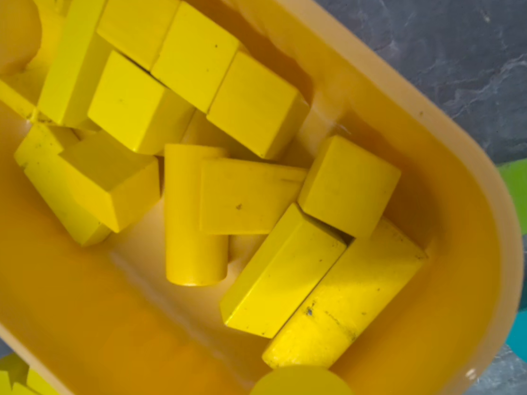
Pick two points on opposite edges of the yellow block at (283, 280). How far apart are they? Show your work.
Actual span ≈ 3.0 cm
Edges: (252, 257), (305, 297)
Span in pixels = √((305 - 252)² + (297 - 257)²) = 66 px
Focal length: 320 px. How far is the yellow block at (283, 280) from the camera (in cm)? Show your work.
Distance from the camera = focal length · actual span / span in pixels = 320 · 3.0 / 66 = 14.5 cm
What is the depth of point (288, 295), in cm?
15.1
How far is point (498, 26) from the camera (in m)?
0.13
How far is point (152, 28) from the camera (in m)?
0.13
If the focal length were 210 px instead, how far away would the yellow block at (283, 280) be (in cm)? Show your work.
Distance from the camera = focal length · actual span / span in pixels = 210 · 3.0 / 66 = 9.5 cm
